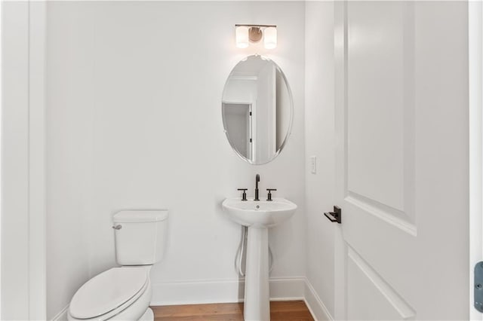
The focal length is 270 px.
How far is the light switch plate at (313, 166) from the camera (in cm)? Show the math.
Endpoints: (313, 156), (313, 174)
Real size ≈ 12.4 cm
Apparent size = 174 - 156 = 18 px
Distance from the camera = focal length · real size / apparent size = 270 · 12.4 / 18 = 186.0 cm
